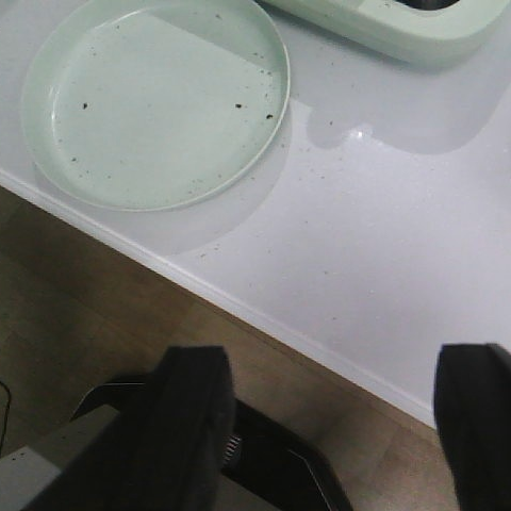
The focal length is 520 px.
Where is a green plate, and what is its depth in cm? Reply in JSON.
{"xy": [155, 98], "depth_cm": 37.6}
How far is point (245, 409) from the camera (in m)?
1.042
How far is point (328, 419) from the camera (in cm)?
105.1
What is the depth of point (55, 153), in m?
0.365
